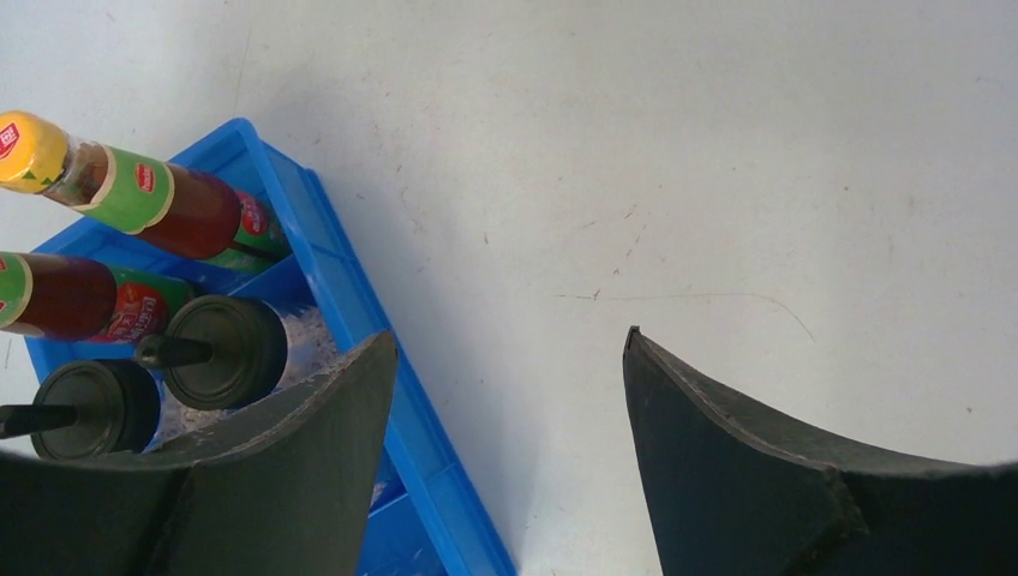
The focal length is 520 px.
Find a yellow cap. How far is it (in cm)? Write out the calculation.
Position in the image: (33, 141)
Edge pixels: (34, 115), (34, 192)
Apparent size = 192 - 115 = 77 px
True size: about 3.2 cm
Distance from the camera = focal length * true size / apparent size = 520 * 3.2 / 77 = 21.6 cm
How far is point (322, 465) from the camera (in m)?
0.090
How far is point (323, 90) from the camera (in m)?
0.416
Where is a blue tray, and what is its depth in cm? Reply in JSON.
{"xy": [327, 279], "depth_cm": 30.6}
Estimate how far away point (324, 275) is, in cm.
30.2
